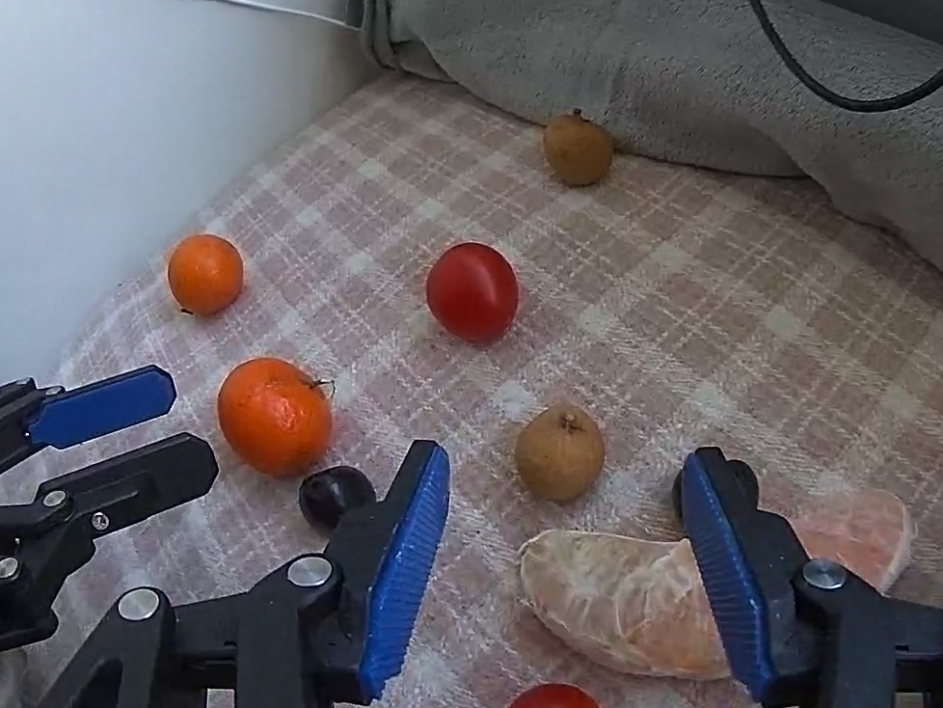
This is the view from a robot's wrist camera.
Measure the straight-line distance from the checked pink-and-cream cloth near (697, 306) to the brown fruit near (557, 454).
Approx. 7.5 cm.

Any idea how wide the brown fruit near (557, 454) is?
Approx. 2.6 cm.

Guess how far the brown fruit near (557, 454) is from the lens.
Approx. 15.7 cm.

